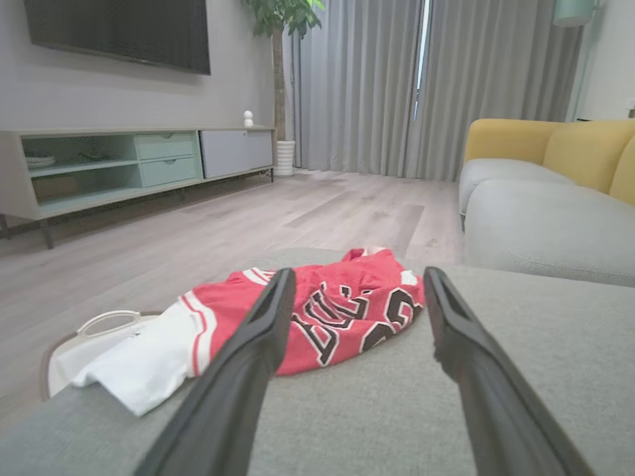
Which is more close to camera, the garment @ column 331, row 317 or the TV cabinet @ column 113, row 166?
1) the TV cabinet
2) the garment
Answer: 2
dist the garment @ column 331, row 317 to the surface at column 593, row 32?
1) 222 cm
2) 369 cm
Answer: 2
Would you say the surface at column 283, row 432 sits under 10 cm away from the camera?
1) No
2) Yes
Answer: 1
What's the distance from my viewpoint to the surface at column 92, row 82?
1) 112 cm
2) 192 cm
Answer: 2
